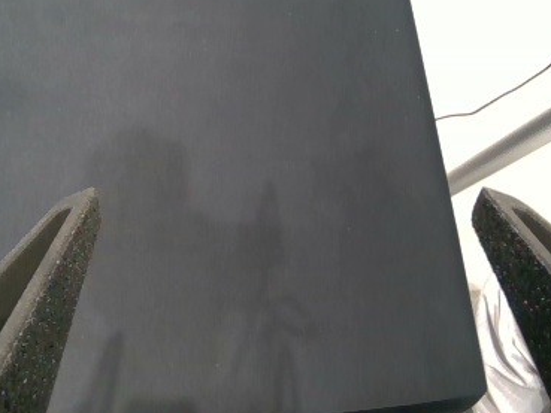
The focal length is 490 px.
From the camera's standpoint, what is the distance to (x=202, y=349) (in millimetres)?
289

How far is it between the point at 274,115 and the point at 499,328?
2.702 ft

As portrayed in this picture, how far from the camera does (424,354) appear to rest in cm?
33.5

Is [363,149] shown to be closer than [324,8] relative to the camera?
Yes

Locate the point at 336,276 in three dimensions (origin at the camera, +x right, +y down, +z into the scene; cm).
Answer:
(4.1, 4.8, 33.3)

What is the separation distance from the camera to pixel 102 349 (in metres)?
0.272

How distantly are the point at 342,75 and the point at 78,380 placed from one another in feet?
0.948

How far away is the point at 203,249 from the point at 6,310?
0.225 meters

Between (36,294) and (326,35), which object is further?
(326,35)

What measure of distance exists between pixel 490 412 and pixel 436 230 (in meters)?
0.866

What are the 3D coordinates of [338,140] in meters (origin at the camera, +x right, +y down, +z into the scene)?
(0.046, -0.049, 0.368)

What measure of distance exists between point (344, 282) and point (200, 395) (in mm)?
121

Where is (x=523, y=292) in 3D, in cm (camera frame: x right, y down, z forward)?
(5.3, 1.9, 10.7)

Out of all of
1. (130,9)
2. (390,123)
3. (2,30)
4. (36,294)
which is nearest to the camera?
(36,294)

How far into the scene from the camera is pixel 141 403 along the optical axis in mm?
269

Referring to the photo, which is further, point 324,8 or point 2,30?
point 324,8

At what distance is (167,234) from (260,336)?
8.7 cm

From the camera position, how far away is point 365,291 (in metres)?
0.336

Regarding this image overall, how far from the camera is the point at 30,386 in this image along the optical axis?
0.081 m

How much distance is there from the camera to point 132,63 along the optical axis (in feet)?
1.108

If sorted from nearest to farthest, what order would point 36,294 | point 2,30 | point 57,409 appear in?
point 36,294 → point 57,409 → point 2,30

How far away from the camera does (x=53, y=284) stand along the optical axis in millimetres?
91

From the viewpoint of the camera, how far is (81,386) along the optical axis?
10.31 inches
